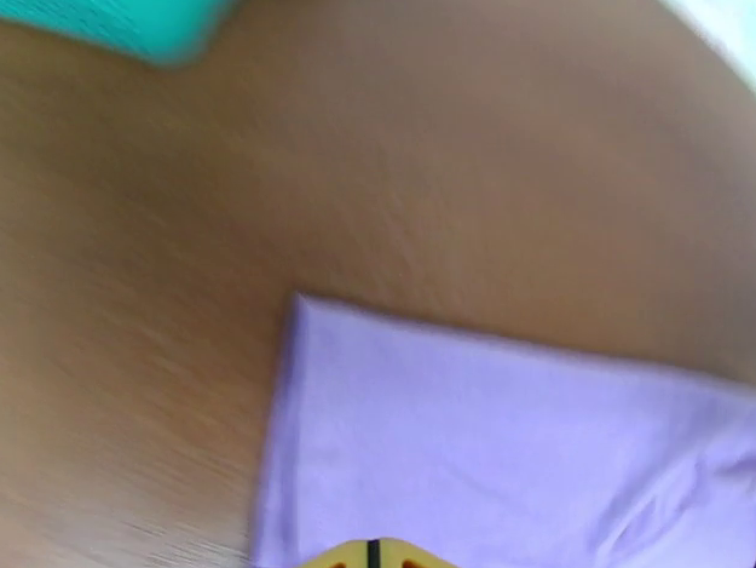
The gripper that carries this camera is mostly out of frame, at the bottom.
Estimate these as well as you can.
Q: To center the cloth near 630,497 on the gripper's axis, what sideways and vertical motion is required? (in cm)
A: 13.0 centimetres to the right / 11.5 centimetres down
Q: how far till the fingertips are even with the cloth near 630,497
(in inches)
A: 4.0 inches
